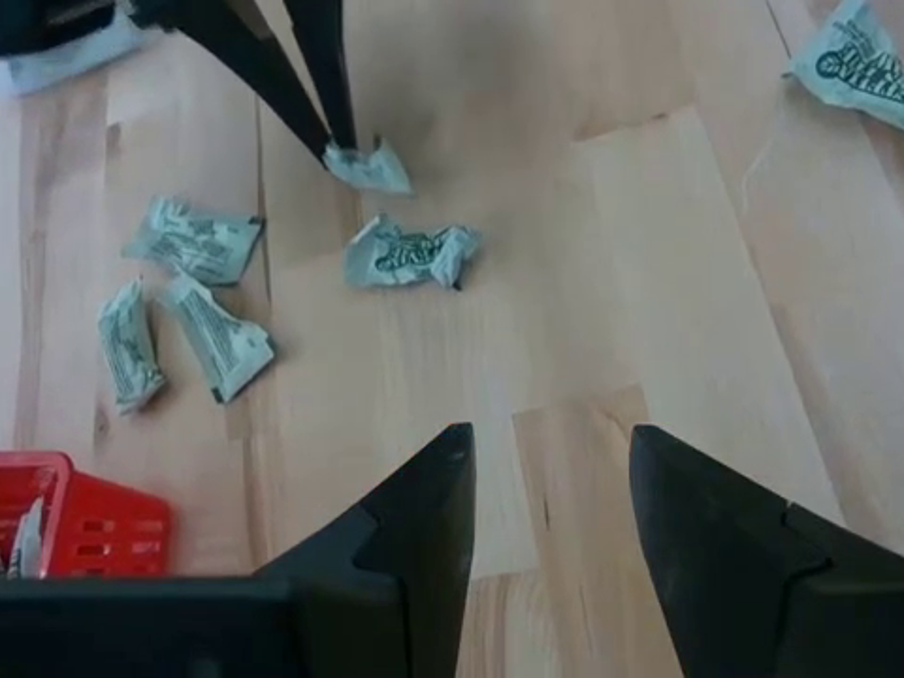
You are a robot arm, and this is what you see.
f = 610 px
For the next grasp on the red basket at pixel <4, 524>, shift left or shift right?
left

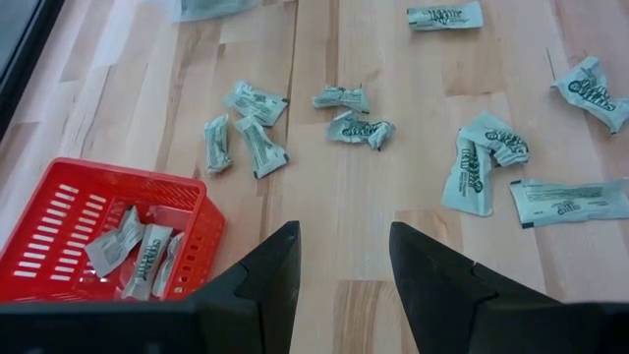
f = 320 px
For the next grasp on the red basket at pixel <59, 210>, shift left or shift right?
left

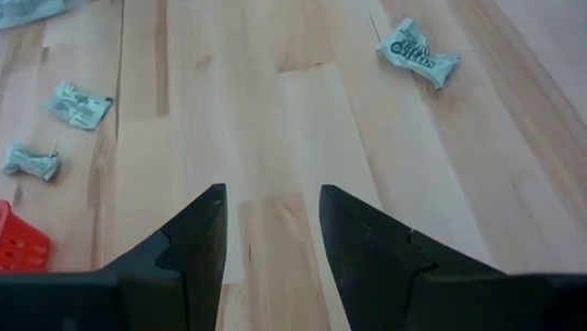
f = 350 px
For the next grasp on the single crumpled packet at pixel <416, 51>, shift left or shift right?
right

